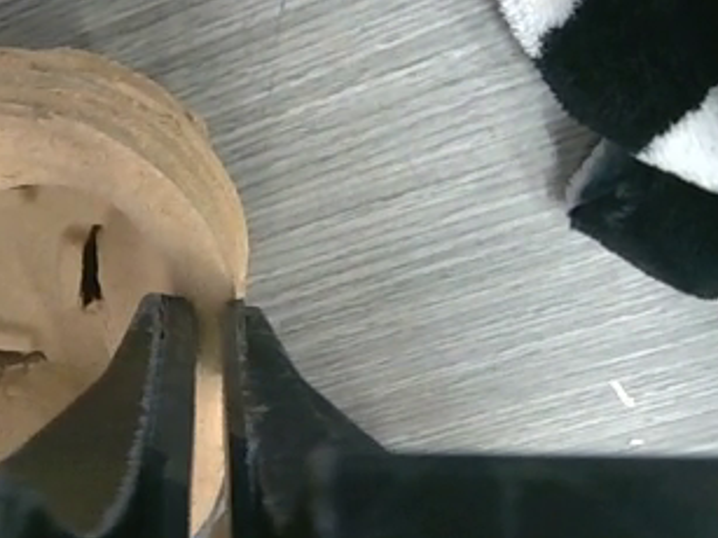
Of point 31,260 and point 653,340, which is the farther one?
point 653,340

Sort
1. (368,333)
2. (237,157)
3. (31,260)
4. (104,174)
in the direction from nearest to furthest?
(104,174), (31,260), (237,157), (368,333)

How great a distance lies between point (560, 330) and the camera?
0.803ft

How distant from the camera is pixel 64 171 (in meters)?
0.13

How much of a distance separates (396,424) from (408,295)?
0.137 ft

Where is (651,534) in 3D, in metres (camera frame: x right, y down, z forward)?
(0.010, 0.010, 0.036)

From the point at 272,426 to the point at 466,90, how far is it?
0.13 meters

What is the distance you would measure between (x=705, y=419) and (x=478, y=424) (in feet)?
0.20

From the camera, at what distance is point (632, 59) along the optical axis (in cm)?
17.1

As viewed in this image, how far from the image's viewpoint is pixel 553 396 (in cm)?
25.5

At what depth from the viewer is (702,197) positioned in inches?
7.63

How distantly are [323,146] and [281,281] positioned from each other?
0.125 ft

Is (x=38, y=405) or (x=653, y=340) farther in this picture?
(x=653, y=340)

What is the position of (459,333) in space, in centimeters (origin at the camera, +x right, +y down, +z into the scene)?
(2.5, 1.6, 24.3)

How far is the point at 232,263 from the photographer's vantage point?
15.2 centimetres

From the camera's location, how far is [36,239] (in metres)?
0.18

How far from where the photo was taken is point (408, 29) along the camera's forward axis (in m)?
0.20

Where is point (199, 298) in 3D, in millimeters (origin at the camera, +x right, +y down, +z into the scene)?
(-25, 5, 144)

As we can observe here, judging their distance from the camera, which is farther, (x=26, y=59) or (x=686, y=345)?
(x=686, y=345)

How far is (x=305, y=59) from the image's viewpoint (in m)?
0.20

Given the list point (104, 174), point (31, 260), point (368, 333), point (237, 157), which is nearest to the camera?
point (104, 174)
